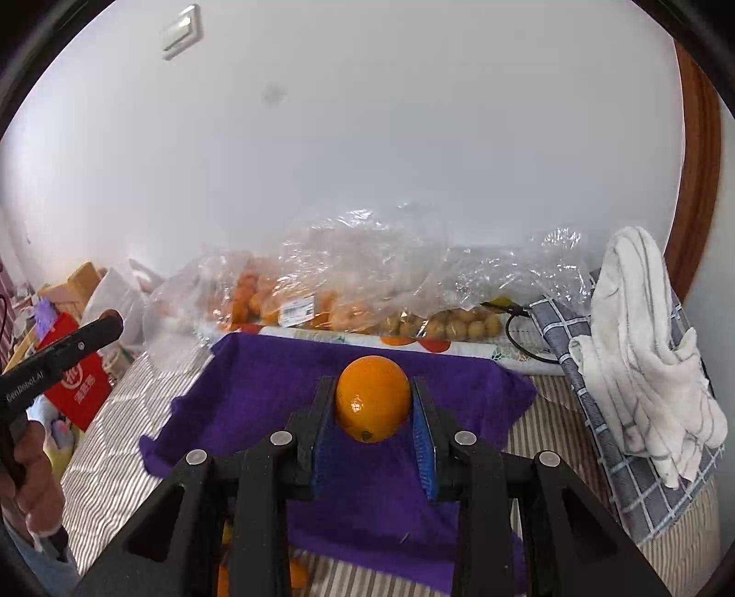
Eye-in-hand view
Input: So how far away from us is the purple cloth located at [257, 395] in this picture? Answer in m. Digits only.
Output: 0.303
Input: So how far away from us is pixel [191, 145] in this picture? Answer in m. Digits only.
Output: 0.342
Input: So how far away from us is pixel [200, 220] in this picture? Answer in m. Digits only.
Output: 0.438
Input: So how far away from us is pixel [529, 261] in this picture? Answer in m. Digits only.
Output: 0.270
Input: So how far away from us is pixel [351, 128] in this picture? Answer in m. Digits only.
Output: 0.308
